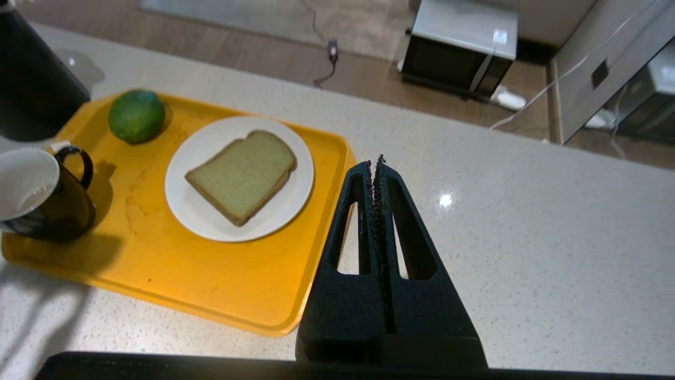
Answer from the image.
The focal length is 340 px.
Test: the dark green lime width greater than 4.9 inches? no
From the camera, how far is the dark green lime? 18.9 inches or so.
